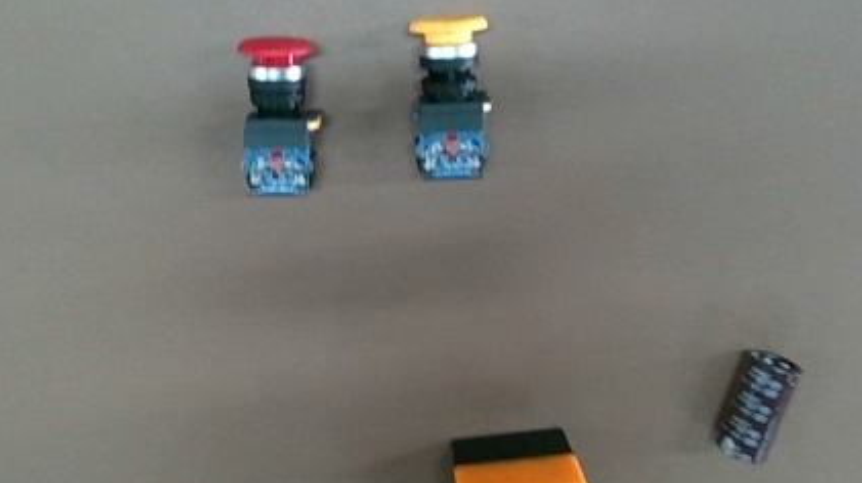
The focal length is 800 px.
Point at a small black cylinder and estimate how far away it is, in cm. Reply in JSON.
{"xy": [760, 404], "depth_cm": 45.8}
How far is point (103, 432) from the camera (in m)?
0.494
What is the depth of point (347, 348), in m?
0.475
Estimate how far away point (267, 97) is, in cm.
39.8
